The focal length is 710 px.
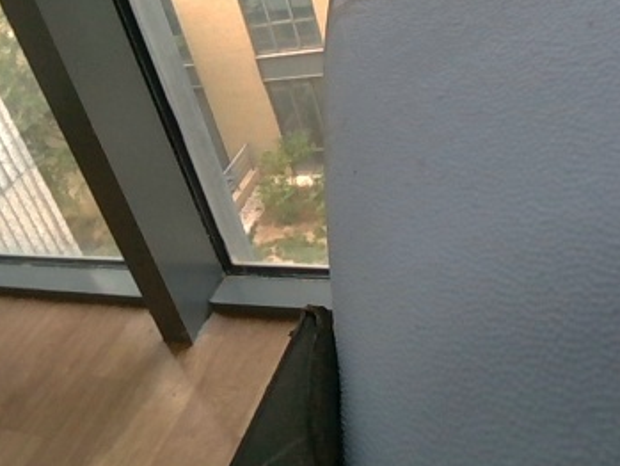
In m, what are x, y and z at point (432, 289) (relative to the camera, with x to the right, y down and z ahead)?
(0.012, 0.006, 0.073)

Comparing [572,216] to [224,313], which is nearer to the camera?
[572,216]

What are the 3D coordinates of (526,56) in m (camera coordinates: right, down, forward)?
(0.022, -0.018, 0.071)

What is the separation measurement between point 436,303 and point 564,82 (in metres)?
0.025

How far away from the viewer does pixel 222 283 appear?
4.187ft

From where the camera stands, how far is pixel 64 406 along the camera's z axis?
3.766 ft

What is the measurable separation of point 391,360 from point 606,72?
1.40 inches

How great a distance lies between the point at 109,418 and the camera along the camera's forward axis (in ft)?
3.611

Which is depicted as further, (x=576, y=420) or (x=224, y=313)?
(x=224, y=313)

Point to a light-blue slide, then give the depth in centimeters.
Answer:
(599, 244), 6.5 centimeters

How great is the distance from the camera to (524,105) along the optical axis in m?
0.070

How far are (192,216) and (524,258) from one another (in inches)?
45.32

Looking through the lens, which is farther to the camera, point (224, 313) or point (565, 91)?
point (224, 313)

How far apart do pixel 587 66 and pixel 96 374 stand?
1216mm

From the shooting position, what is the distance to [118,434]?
1069 mm

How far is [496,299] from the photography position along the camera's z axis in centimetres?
6.9

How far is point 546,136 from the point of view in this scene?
6.8cm

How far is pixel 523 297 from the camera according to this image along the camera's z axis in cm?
6.7
